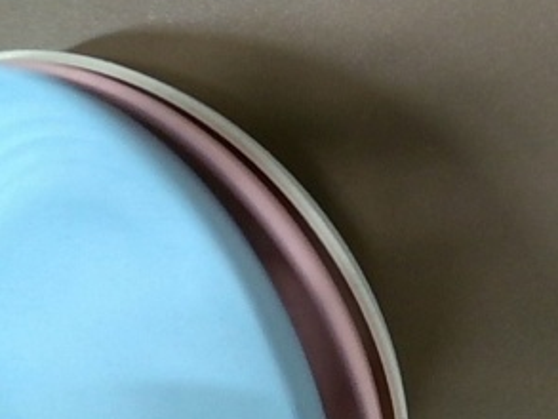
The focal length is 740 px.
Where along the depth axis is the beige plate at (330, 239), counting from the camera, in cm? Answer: 16.9 centimeters
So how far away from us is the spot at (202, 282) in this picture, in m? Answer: 0.194 meters
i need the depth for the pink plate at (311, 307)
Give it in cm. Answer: 16.1 centimeters
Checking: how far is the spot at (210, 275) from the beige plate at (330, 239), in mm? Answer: 39 millimeters
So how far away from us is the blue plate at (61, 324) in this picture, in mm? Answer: 225 millimeters
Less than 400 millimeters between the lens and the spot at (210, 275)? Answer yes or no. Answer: yes
